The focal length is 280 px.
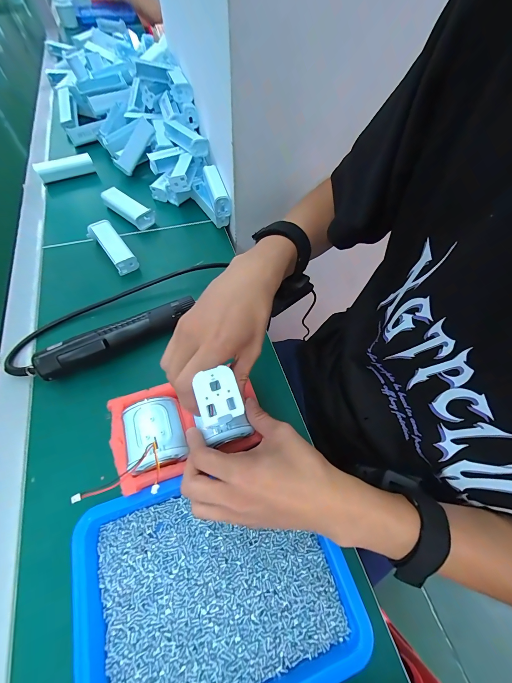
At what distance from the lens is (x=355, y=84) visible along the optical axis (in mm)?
435

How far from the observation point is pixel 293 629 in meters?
0.230

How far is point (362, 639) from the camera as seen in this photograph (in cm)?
22.3

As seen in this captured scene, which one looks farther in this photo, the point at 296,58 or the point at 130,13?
the point at 130,13

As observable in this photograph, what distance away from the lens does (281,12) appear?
30.1 centimetres

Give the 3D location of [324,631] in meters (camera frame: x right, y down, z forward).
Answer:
(0.055, 0.235, 0.230)

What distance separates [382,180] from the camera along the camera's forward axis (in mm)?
271

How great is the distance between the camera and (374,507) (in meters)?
0.209

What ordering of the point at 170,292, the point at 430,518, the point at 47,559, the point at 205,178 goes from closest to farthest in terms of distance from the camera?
the point at 430,518
the point at 47,559
the point at 170,292
the point at 205,178

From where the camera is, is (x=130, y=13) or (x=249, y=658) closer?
(x=249, y=658)

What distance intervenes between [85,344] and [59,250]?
24.6 centimetres

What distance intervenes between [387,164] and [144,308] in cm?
35.0

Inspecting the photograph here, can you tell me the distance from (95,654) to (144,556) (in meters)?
0.066

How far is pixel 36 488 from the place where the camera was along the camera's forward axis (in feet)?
0.947

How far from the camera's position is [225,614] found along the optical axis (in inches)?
9.28

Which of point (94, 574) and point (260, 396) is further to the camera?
point (260, 396)

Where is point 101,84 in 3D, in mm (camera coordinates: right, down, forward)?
(-344, -573, 635)

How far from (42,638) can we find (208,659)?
0.147m

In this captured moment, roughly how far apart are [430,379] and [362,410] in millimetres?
87

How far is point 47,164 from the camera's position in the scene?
53.4 centimetres

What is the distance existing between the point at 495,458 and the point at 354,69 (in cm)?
52.8

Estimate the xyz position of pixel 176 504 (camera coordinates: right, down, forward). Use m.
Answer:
(-0.078, 0.158, 0.277)

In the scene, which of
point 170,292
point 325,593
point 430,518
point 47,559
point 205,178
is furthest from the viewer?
point 205,178
